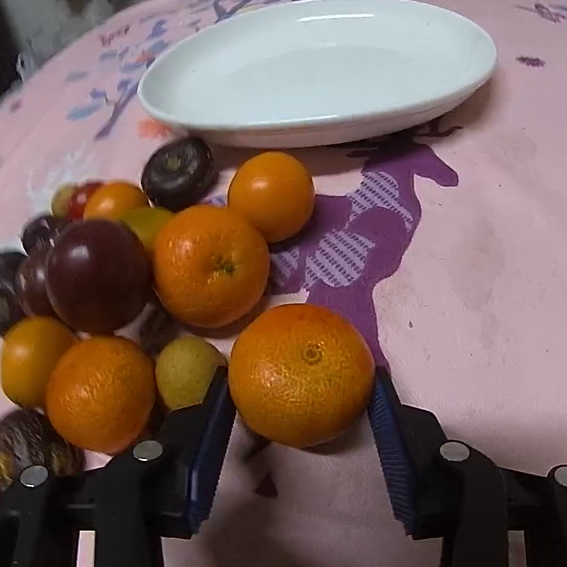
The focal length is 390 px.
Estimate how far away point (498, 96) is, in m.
0.216
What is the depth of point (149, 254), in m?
0.134
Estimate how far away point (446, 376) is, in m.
0.125
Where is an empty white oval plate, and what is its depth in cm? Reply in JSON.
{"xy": [320, 69], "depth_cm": 26.5}
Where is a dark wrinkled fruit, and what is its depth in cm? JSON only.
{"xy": [29, 450], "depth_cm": 10.6}
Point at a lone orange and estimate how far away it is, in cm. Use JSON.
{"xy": [302, 376], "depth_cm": 9.8}
